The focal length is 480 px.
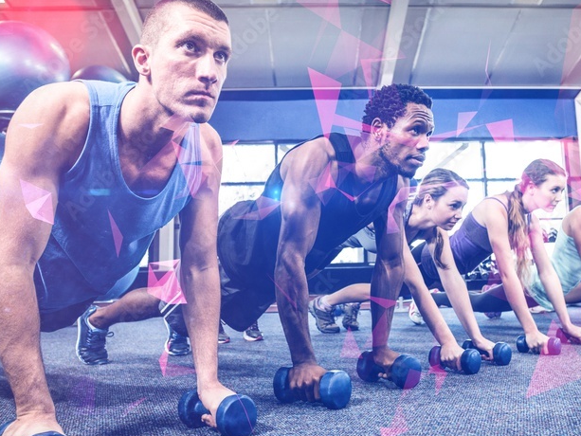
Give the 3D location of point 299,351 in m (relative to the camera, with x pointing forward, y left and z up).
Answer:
(1.21, -0.03, -0.33)

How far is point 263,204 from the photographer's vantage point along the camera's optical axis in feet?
5.22

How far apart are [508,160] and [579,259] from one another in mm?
3617

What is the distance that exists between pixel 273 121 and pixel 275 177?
413 cm

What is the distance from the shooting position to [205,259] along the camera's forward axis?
1.11m

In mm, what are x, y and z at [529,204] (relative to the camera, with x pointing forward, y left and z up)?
(1985, -1034, 59)

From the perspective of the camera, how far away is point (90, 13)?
404cm

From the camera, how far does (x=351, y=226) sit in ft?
4.95

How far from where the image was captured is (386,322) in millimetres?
1408

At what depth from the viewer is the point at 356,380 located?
1.42m

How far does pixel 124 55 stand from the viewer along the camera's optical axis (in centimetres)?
361

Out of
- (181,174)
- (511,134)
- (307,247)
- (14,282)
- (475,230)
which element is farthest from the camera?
(511,134)

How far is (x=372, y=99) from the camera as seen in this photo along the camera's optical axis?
1.52m

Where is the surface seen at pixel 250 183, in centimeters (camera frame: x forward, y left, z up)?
(568, 46, 41)

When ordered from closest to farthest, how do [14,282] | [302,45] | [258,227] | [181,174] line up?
[14,282]
[181,174]
[258,227]
[302,45]

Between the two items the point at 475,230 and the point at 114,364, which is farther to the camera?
the point at 475,230

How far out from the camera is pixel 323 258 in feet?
5.42

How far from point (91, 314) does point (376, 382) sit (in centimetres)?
107

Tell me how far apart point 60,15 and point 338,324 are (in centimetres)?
363

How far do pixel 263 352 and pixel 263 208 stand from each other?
28.8 inches

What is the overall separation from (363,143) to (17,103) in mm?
1594

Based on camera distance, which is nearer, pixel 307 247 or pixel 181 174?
pixel 181 174

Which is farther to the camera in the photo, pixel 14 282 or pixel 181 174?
pixel 181 174
